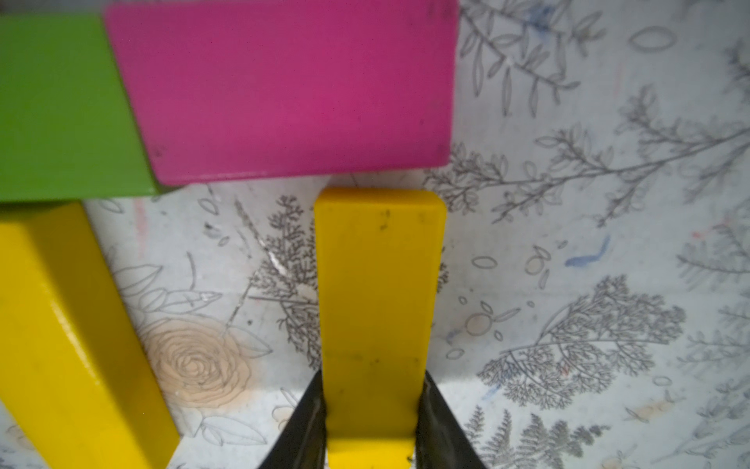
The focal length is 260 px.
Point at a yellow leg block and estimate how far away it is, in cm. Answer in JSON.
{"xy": [377, 283], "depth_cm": 6.5}
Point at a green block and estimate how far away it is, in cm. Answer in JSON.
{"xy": [60, 110], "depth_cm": 4.8}
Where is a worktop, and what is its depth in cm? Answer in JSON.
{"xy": [568, 227], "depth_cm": 7.9}
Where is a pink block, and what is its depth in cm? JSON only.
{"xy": [283, 89], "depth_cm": 5.0}
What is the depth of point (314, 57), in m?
0.048
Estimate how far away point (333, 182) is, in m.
0.070
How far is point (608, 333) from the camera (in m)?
0.096
